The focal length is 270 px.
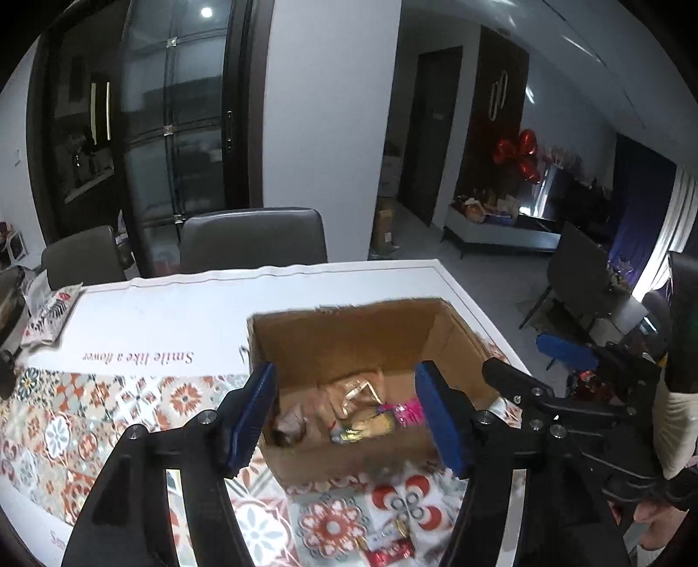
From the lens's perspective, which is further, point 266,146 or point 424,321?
point 266,146

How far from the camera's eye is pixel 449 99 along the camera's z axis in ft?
6.752

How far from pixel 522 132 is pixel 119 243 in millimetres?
3851

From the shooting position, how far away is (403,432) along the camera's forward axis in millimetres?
190

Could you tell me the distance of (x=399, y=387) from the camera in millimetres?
384

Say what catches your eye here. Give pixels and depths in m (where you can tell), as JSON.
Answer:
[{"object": "patterned snack bag", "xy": [48, 316]}, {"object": "red packet", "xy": [388, 552]}, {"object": "snacks", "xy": [377, 425], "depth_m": 0.310}, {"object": "table", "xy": [175, 305], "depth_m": 0.480}, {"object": "cardboard box", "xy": [349, 332], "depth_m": 0.317}]

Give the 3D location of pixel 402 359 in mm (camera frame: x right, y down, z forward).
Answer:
(85, 93, 386)

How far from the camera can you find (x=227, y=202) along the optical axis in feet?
4.151

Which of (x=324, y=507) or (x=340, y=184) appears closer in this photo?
(x=324, y=507)

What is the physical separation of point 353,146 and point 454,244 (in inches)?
68.80

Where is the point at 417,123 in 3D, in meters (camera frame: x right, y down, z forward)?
(0.900, -2.173, 2.772)

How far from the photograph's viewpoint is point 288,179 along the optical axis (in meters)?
1.209

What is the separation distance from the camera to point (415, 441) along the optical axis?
22.3 centimetres

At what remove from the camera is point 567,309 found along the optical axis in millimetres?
1554

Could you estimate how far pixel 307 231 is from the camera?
0.652 metres

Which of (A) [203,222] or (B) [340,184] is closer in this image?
(A) [203,222]

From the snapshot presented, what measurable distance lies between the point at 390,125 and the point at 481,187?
173.2 centimetres

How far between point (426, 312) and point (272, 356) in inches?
7.83
